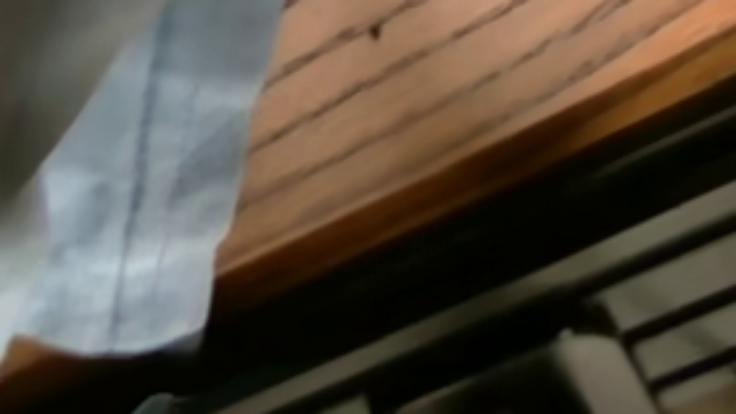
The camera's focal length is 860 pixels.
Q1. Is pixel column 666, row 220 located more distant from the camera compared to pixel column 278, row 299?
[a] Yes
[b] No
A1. [b] No

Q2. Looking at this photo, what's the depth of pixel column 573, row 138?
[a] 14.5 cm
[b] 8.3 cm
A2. [a] 14.5 cm

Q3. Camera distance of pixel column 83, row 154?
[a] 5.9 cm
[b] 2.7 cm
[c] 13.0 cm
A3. [c] 13.0 cm

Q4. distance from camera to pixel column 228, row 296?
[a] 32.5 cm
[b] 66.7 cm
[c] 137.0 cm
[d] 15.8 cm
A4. [d] 15.8 cm

